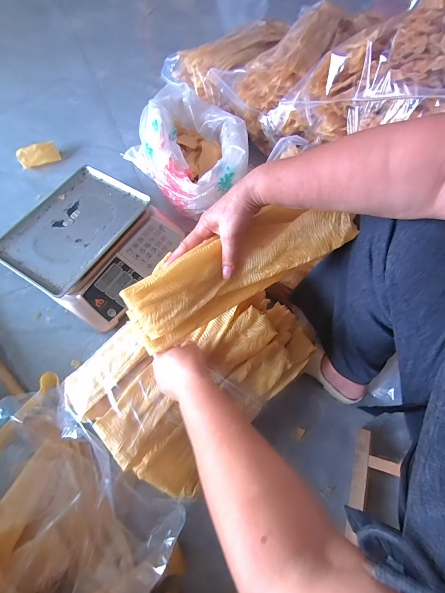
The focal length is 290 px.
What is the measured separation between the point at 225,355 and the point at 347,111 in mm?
636

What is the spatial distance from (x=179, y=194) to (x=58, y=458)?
0.622 meters

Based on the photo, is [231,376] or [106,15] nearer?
[231,376]

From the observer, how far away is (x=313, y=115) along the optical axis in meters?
0.731

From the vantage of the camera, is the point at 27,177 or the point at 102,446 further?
the point at 27,177

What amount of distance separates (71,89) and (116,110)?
215 mm

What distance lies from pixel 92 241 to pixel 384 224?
2.027 ft

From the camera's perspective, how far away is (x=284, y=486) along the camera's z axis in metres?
0.240

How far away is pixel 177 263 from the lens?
37.5cm

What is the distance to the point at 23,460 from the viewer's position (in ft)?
1.700

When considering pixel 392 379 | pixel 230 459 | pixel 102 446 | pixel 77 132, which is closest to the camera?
pixel 230 459

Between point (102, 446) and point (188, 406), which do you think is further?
point (102, 446)

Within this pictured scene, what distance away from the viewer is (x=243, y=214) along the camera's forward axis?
361mm

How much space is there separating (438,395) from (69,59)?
5.395 feet

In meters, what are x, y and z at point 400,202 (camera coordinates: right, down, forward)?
(0.181, -0.095, 0.290)

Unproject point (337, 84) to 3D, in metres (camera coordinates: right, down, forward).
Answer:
(0.265, -0.490, 0.661)

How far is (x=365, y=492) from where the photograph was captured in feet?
1.825

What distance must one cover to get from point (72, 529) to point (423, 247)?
0.685 metres

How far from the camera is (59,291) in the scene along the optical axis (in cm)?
63.5

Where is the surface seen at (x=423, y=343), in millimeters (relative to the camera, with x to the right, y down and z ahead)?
(244, 58, 347)

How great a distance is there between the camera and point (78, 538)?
48.8 cm

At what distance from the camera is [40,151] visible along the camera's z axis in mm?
886

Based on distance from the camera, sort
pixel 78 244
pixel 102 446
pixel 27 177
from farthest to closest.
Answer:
pixel 27 177 > pixel 78 244 > pixel 102 446
